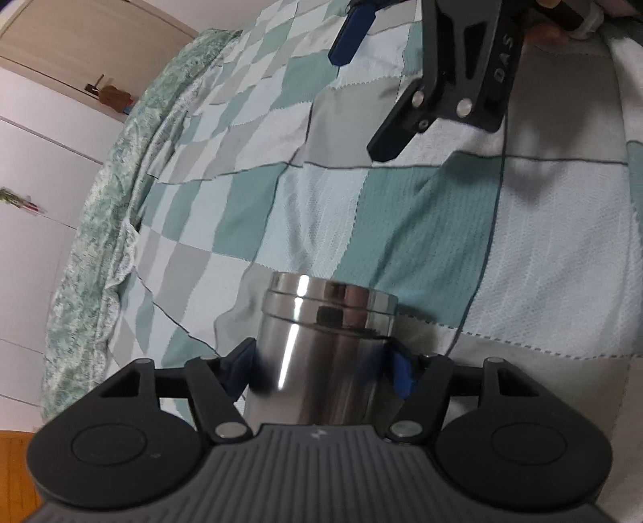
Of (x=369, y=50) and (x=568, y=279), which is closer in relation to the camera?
(x=568, y=279)

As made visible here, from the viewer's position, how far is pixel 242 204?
308mm

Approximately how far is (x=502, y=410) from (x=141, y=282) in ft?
1.928

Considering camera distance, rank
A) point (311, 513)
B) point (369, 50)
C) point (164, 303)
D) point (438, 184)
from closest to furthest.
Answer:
point (311, 513) → point (438, 184) → point (369, 50) → point (164, 303)

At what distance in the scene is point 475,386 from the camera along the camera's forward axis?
0.084 metres

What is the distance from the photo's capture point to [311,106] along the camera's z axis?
285 millimetres

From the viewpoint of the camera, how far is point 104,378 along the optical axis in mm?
531

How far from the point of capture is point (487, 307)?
123 mm

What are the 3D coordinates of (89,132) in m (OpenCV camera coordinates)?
(-1.452, -0.868, 1.338)

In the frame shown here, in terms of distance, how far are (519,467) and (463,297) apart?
0.100 metres

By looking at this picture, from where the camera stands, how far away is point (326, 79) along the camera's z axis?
0.284 metres

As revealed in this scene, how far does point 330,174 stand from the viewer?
22.9cm

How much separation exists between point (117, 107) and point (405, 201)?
6.853 feet

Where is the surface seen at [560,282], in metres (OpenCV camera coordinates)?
(0.106, 0.006, 0.100)

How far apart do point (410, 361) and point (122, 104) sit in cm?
216.4

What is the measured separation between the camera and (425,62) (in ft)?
0.319

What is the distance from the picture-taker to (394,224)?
173 millimetres

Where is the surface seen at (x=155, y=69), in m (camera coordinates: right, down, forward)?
(-1.149, -1.407, 1.526)

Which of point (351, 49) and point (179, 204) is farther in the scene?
point (179, 204)

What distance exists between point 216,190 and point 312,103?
0.552 ft

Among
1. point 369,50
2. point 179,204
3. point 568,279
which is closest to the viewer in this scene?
point 568,279

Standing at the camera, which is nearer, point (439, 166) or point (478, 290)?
point (478, 290)

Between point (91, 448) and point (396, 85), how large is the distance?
0.915 feet
